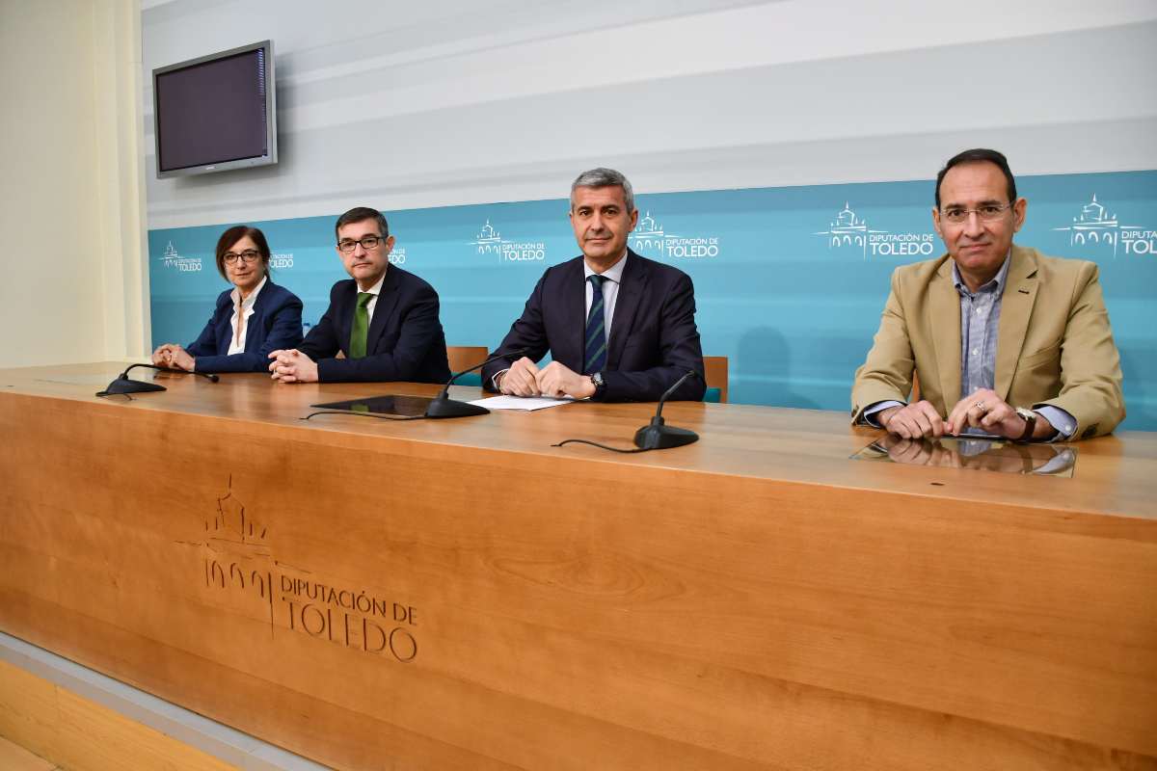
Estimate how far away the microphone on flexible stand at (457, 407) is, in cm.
151.2
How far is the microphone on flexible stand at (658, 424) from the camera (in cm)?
119.1
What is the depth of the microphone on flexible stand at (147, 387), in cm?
188.6
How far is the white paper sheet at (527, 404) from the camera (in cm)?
178.1
